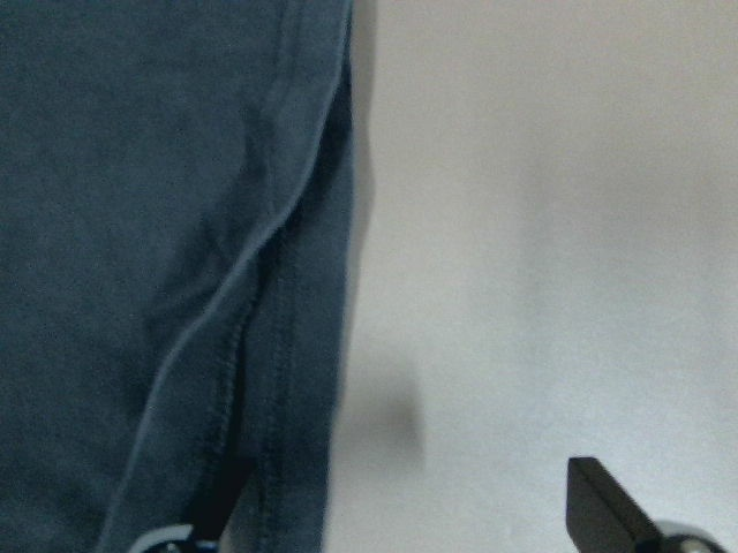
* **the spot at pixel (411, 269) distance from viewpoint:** 7.0 inches
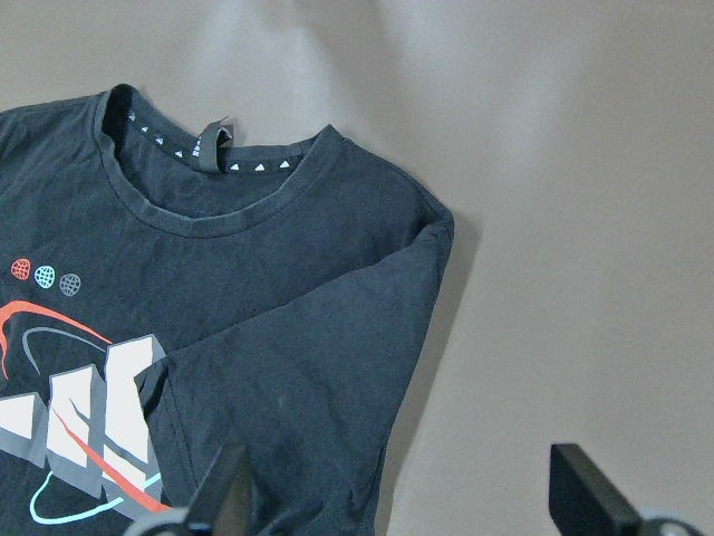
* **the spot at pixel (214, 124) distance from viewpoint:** 15.7 inches
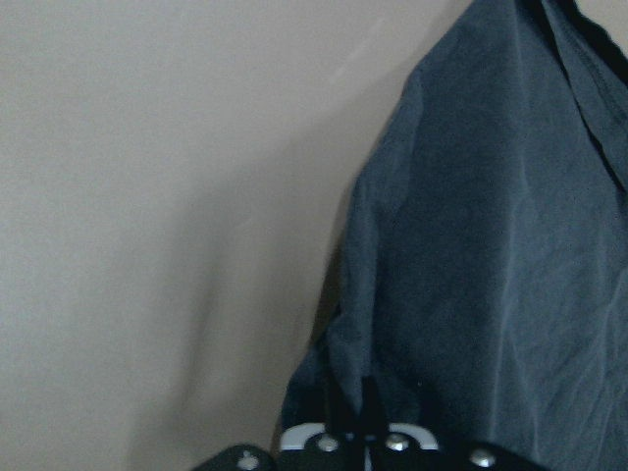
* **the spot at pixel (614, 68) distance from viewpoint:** 11.4 inches
